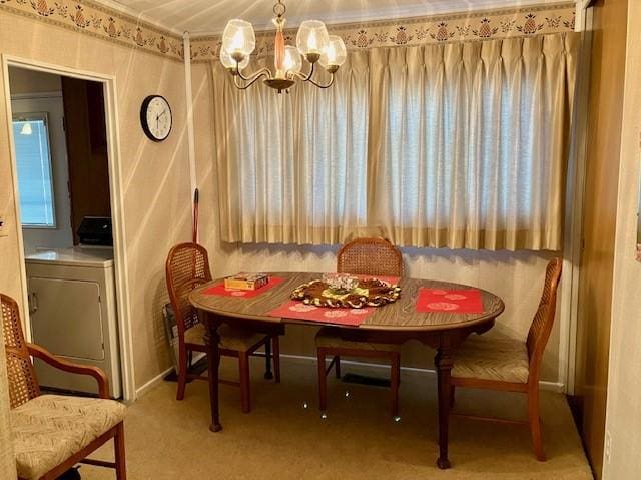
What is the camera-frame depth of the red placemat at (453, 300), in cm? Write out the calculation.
Edges: (416, 300), (482, 301)
Real size across the line of sight ~ 35.9 cm
Size in the image = sqrt((482 - 416)**2 + (301 - 300)**2) = 66 px
Focal length ~ 520 px
Depth = focal length * real size / size in the image = 520 * 35.9 / 66 = 282.8 cm
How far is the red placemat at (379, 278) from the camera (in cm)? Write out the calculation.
Edges: (348, 274), (399, 281)
Real size across the line of sight ~ 33.5 cm
Size in the image = sqrt((399 - 348)**2 + (281 - 274)**2) = 51 px
Depth = focal length * real size / size in the image = 520 * 33.5 / 51 = 341.6 cm
